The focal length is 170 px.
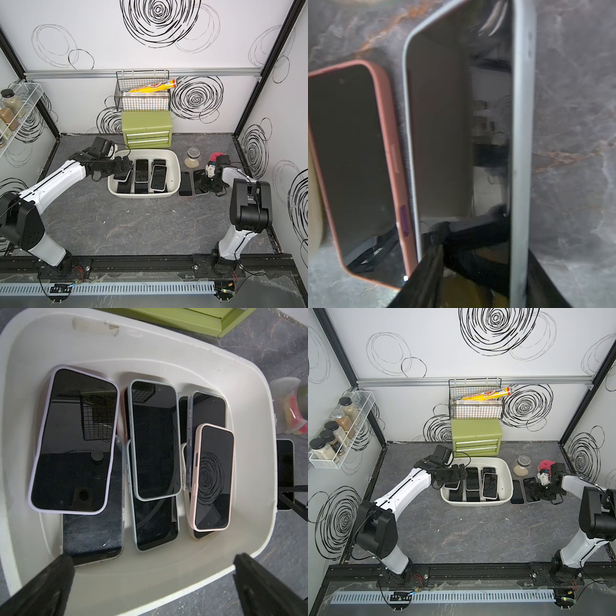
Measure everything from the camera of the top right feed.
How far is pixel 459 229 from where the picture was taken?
0.10 m

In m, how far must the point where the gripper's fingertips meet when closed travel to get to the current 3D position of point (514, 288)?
0.03

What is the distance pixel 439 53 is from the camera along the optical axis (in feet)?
0.30

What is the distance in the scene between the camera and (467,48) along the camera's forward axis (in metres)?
0.09

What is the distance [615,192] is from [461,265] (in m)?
0.09

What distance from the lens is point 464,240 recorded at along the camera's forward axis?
9.2 cm

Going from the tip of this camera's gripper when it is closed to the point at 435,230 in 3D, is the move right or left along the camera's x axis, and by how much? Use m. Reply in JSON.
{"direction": "left", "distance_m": 0.026}

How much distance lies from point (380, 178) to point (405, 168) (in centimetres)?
1.8

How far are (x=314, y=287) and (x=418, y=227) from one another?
0.18m

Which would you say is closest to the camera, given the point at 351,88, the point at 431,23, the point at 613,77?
the point at 613,77

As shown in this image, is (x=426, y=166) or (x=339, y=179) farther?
(x=339, y=179)

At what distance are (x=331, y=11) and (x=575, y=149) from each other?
174 millimetres

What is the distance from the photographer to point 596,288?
0.09 metres

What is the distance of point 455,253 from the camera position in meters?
0.09

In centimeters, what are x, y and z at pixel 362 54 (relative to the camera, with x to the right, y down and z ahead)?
(-6.5, -6.1, 12.2)

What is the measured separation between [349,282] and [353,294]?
0.040 feet

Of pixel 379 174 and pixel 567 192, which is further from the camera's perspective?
pixel 379 174

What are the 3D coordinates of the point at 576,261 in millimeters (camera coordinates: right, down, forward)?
(64, 56, 90)

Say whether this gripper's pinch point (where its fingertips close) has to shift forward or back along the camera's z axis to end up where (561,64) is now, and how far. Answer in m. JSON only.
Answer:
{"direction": "back", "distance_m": 0.017}

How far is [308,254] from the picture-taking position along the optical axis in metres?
0.15

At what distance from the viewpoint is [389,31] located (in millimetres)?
110

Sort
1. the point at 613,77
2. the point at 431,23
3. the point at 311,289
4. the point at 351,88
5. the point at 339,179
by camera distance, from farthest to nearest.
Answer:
1. the point at 311,289
2. the point at 339,179
3. the point at 351,88
4. the point at 431,23
5. the point at 613,77

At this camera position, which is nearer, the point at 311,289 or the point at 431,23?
the point at 431,23

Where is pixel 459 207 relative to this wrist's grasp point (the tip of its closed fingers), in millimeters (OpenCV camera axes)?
(-11, -20, 12)

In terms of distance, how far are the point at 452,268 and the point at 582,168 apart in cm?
8.3

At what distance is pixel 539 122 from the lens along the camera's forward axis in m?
0.09

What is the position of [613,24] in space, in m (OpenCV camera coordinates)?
(0.065, -0.052, 0.067)
